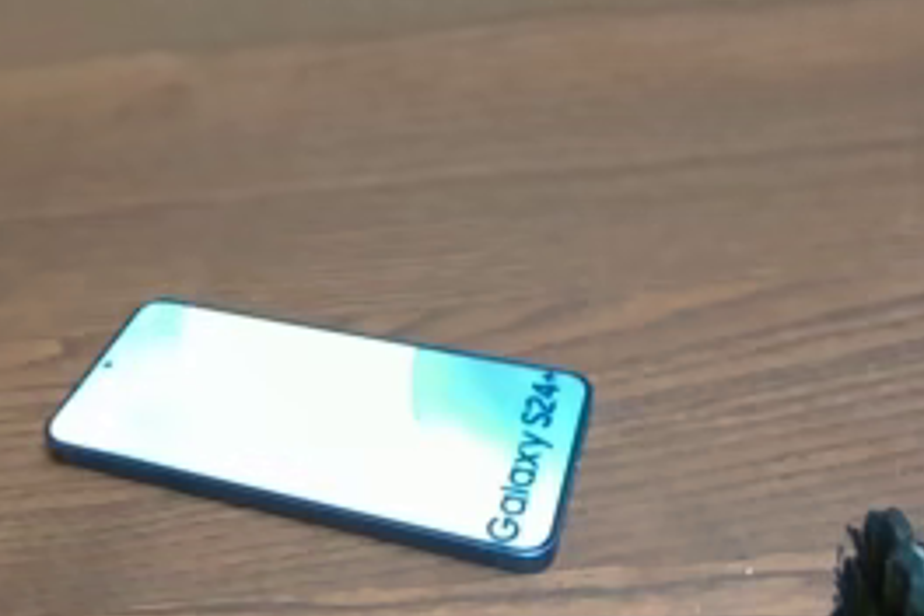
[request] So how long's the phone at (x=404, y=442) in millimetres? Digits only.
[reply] 155
